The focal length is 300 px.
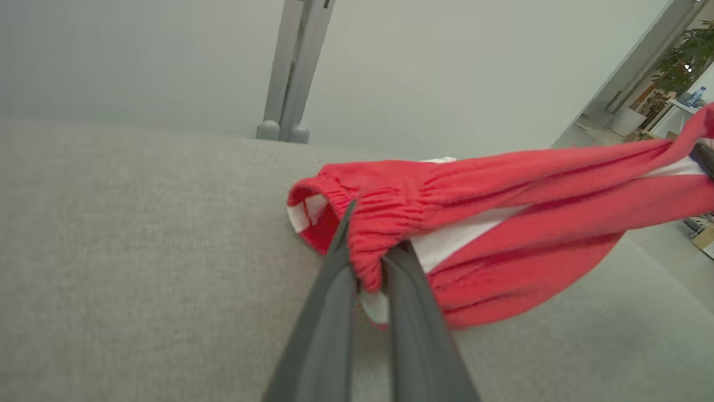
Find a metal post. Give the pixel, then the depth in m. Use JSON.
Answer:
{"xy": [292, 63], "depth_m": 0.527}

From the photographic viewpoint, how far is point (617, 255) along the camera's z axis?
400mm

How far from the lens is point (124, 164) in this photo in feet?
0.685

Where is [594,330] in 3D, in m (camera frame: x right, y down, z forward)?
(0.213, 0.116, 0.254)

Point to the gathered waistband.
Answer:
(367, 249)

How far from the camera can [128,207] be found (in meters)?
0.182

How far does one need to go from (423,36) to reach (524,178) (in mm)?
567

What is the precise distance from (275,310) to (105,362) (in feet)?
0.250

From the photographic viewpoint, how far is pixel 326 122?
24.93 inches

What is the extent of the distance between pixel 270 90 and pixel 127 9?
22.8 centimetres

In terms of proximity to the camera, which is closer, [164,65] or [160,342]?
[160,342]

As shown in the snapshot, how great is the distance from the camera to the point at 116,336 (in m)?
0.132

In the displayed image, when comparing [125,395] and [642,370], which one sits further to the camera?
[642,370]

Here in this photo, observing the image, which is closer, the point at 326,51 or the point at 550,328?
the point at 550,328

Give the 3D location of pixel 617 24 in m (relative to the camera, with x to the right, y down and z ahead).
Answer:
(0.713, -0.483, 0.736)

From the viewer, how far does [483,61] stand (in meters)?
0.672

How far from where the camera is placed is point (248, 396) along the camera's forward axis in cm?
13.3

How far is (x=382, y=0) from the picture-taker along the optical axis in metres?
0.500

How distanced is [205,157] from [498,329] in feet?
0.878
